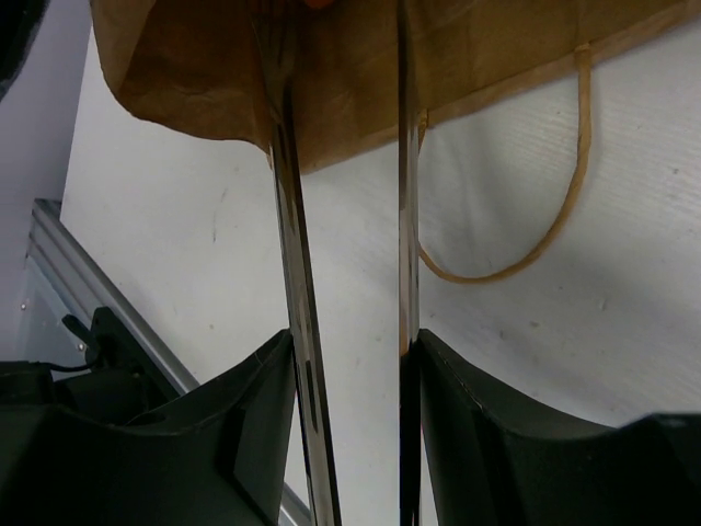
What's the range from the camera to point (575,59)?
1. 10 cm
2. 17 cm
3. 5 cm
2. 17 cm
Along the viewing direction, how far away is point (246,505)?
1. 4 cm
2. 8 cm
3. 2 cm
2. 8 cm
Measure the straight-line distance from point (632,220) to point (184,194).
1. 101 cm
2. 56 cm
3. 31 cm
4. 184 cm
3. 31 cm
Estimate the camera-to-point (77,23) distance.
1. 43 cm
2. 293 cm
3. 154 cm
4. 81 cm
1. 43 cm
